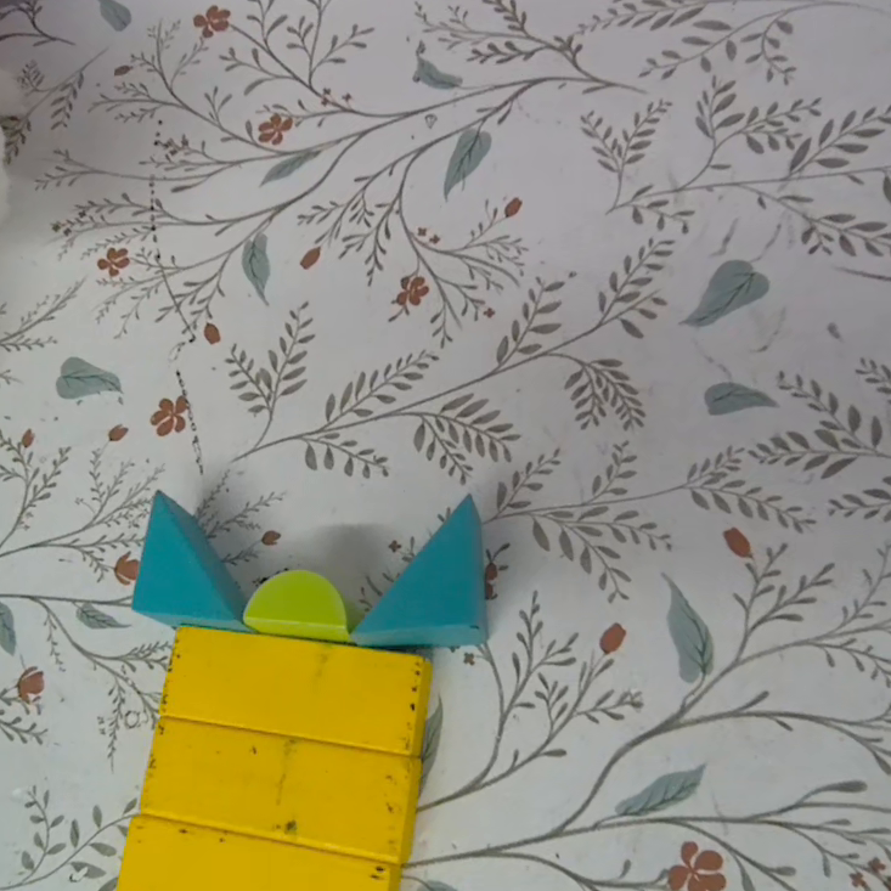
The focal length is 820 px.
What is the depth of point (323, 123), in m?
0.358
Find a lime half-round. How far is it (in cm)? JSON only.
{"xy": [295, 609], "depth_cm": 26.2}
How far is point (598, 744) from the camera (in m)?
0.259
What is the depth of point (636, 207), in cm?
31.3
